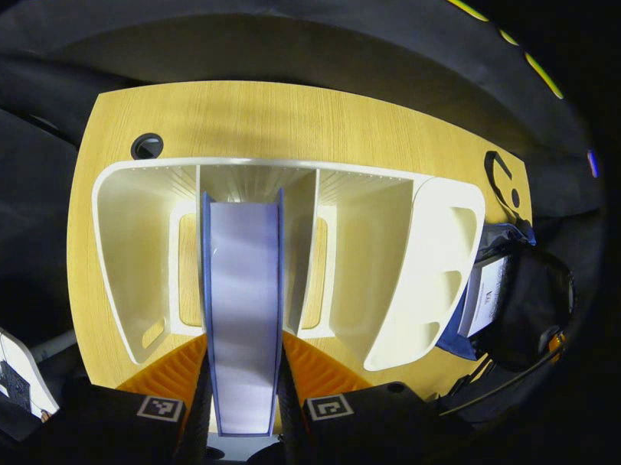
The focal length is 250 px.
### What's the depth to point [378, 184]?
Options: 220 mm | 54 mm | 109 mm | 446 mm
220 mm

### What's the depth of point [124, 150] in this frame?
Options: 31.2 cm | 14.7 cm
31.2 cm

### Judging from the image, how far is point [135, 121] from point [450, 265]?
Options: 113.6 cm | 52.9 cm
52.9 cm

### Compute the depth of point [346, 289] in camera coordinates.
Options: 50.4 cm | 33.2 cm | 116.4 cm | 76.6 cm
33.2 cm

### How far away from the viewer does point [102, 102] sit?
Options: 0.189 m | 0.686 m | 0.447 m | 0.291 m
0.291 m

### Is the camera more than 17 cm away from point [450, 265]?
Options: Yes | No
Yes

